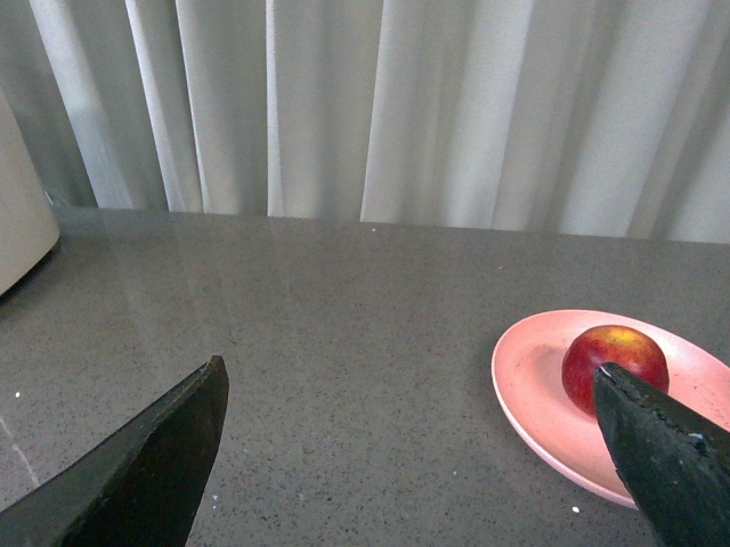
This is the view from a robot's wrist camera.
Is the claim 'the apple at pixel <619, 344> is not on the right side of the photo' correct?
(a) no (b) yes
(a) no
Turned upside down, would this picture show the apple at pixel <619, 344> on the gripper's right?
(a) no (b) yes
(a) no
